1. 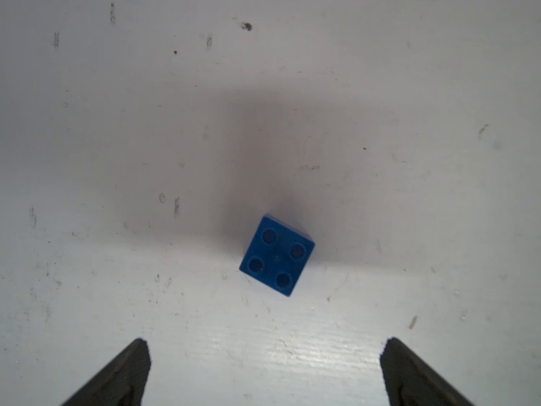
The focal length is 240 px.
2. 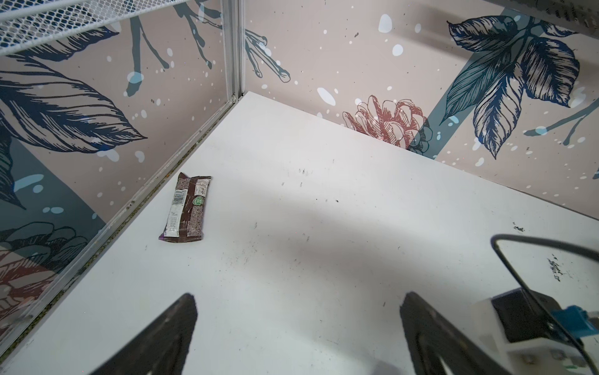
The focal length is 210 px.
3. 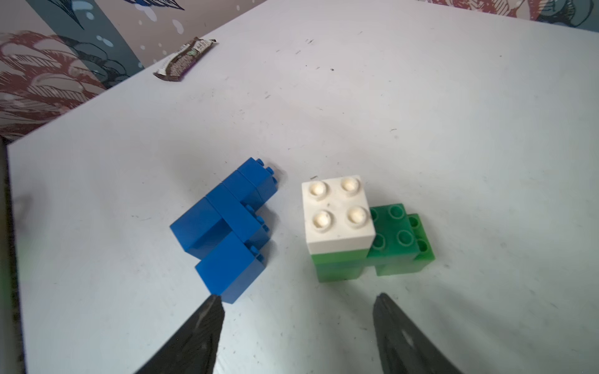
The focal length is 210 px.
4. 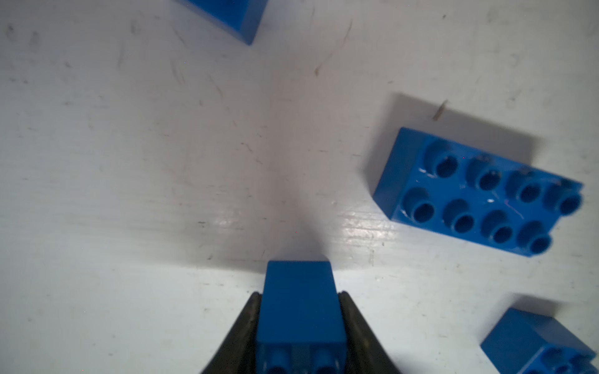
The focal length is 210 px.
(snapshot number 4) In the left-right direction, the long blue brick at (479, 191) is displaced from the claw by 6.1 centimetres to the right.
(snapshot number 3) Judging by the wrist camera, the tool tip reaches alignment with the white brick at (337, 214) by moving up.
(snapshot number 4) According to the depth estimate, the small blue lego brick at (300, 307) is 8.1 centimetres from the camera.
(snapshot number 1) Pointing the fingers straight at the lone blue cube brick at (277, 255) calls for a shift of 0.8 centimetres to the right and 0.9 centimetres up.
